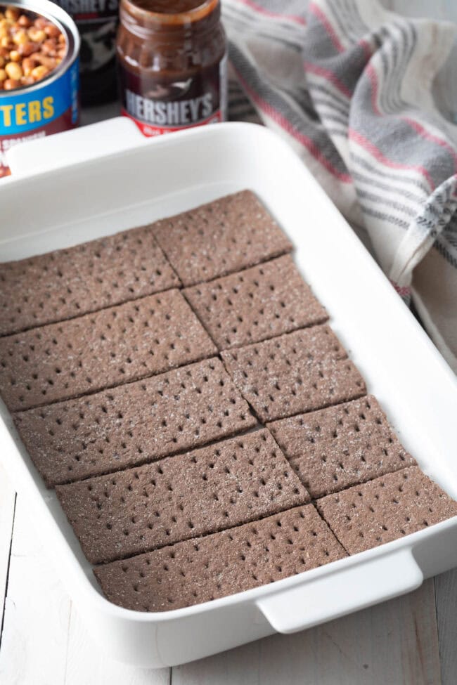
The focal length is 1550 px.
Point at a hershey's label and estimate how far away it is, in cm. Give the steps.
Location: (174, 100)
Endpoints: (123, 105), (224, 95)
Apparent span = √((224 − 123)² + (105 − 95)²) = 101 px
True span ≈ 6.9 cm
Depth = focal length × true span ÷ apparent span = 1550 × 6.9 ÷ 101 = 105.9 cm
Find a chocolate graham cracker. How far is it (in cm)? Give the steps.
Location: (181, 497)
Endpoints: (73, 524), (290, 469)
Apparent span = √((290 − 73)² + (524 − 469)²) = 224 px
True span ≈ 12.5 cm
Depth = focal length × true span ÷ apparent span = 1550 × 12.5 ÷ 224 = 86.5 cm
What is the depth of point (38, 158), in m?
1.007
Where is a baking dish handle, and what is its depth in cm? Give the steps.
Location: (341, 591)
Endpoints: (265, 617), (418, 568)
Apparent span = √((418 − 265)² + (617 − 568)²) = 161 px
True span ≈ 8.2 cm
Depth = focal length × true span ÷ apparent span = 1550 × 8.2 ÷ 161 = 78.9 cm
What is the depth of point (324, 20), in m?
1.123
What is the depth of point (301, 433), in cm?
89.8
